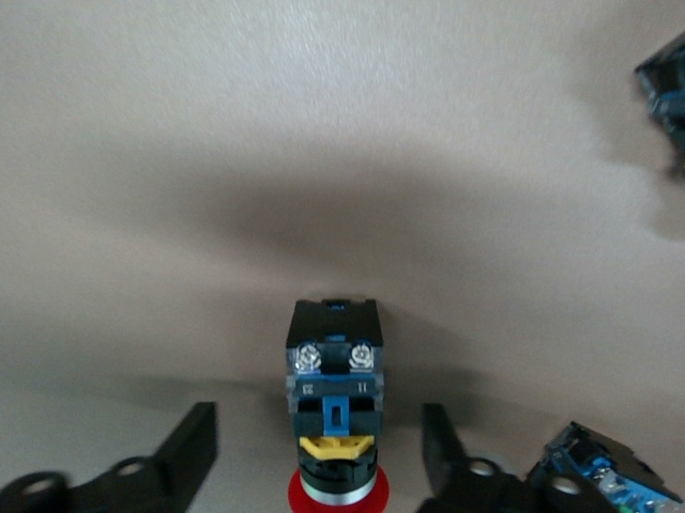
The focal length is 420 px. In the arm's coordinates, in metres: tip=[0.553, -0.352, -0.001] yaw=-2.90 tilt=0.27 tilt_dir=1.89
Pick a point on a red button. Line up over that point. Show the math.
Red button: pixel (333, 412)
Going straight down, the gripper lands at: (319, 417)
Offset right in the image: about 0.006 m
Offset up in the image: about 0.021 m
Image right, in the arm's axes = (cos(yaw), sin(yaw)) = (cos(-2.90), sin(-2.90)) = (-0.971, -0.239)
Image up, in the arm's axes = (-sin(yaw), cos(yaw)) = (0.239, -0.971)
Move = offset right * image right + offset up * image up = 0.006 * (-0.971, -0.239) + 0.021 * (0.239, -0.971) = (-0.001, -0.022) m
New position = tip + move = (0.553, -0.352) + (-0.001, -0.022) = (0.552, -0.374) m
Distance to move = sqrt((-0.001)^2 + (-0.022)^2) = 0.022 m
Already lined up (within 0.02 m)? 0.022 >= 0.02, so no
